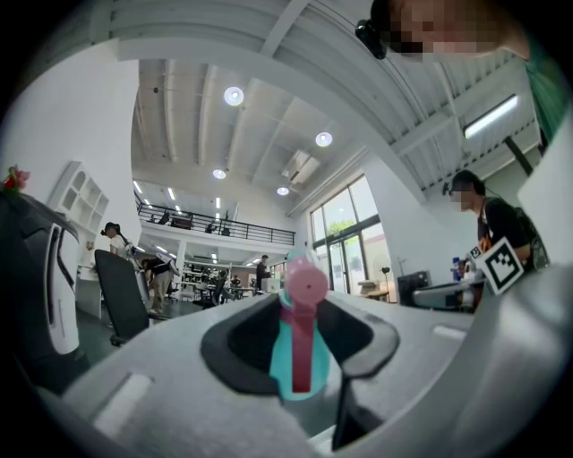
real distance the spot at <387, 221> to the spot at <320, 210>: 3.19 metres
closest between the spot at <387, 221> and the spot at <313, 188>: The spot at <387, 221>
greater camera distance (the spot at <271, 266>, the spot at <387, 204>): The spot at <271, 266>
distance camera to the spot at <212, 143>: 4.44 metres
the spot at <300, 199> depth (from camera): 6.65 metres
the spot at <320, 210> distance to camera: 6.04 metres
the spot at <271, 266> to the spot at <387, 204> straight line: 6.66 metres
